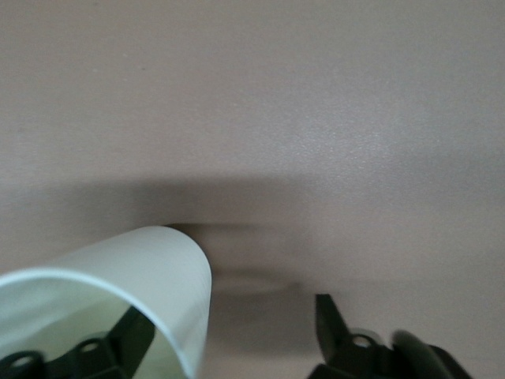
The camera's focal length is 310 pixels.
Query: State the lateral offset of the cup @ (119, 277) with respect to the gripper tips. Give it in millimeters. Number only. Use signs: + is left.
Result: 31
